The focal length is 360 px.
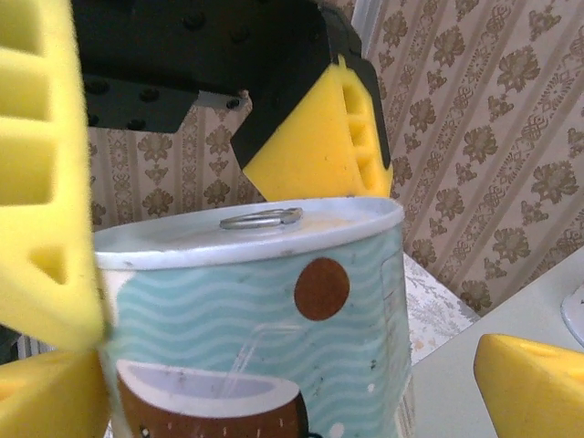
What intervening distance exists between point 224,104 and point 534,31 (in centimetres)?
63.1

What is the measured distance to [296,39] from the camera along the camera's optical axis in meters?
0.118

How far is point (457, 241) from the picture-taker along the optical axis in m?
0.744

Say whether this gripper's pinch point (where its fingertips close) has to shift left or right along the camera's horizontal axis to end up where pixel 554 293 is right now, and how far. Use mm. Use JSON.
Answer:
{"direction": "right", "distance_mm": 179}

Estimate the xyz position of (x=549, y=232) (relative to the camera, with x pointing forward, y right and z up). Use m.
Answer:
(0.597, 0.432, -0.023)

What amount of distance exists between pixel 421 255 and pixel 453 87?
1.207ft

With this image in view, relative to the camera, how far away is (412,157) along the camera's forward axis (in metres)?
0.794

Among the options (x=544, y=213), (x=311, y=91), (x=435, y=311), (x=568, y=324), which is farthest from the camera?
(x=435, y=311)

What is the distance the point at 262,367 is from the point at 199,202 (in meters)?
0.840

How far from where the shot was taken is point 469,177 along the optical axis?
694mm

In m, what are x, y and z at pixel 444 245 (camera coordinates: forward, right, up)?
(0.771, 0.326, -0.059)

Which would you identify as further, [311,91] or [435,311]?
[435,311]

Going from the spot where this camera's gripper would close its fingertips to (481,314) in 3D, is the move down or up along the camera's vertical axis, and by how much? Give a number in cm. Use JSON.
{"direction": "down", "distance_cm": 16.2}

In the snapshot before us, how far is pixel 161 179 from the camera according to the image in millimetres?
767

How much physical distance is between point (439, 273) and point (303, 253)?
0.819 meters

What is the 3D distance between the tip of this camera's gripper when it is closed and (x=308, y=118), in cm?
7.3

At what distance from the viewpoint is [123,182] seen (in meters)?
0.725

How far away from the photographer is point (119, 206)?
0.749m

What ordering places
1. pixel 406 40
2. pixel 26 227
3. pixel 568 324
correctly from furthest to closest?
pixel 406 40, pixel 568 324, pixel 26 227

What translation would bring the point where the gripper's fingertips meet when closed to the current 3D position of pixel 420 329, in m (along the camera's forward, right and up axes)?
(0.562, 0.231, -0.170)

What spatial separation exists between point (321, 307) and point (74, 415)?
62mm

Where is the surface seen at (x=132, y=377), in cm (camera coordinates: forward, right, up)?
(5.6, -2.6, -2.5)

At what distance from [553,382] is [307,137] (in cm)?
9.0

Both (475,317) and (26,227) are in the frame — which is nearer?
(26,227)

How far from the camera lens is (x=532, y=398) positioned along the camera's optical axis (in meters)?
0.072

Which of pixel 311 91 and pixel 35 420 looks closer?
pixel 35 420

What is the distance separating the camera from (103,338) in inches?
2.31
